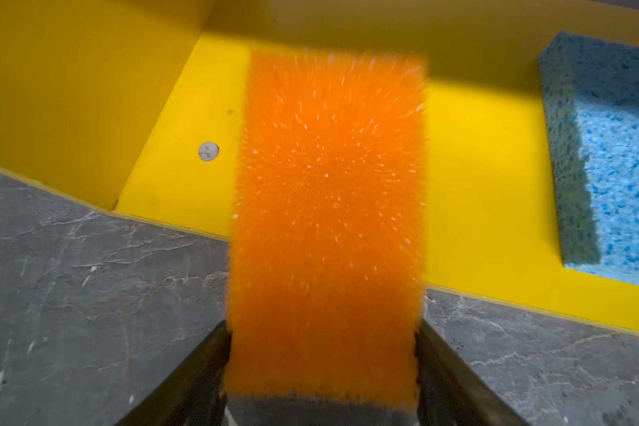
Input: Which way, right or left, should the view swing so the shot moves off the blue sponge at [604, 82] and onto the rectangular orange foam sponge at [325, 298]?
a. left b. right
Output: a.
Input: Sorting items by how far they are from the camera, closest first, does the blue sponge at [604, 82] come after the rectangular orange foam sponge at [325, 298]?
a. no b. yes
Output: b.
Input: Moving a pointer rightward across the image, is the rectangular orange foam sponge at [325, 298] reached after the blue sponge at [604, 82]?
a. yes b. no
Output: b.
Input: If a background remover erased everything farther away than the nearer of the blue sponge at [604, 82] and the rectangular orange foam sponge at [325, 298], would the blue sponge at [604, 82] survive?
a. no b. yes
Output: a.
